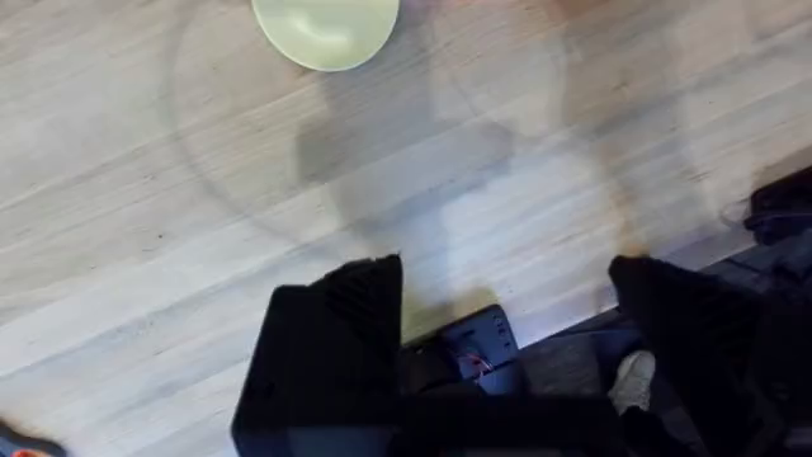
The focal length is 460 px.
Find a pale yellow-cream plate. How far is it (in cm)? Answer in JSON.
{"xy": [326, 24], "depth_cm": 37.4}
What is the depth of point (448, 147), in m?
0.430
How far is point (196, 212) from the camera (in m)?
0.416
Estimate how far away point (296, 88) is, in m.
0.391
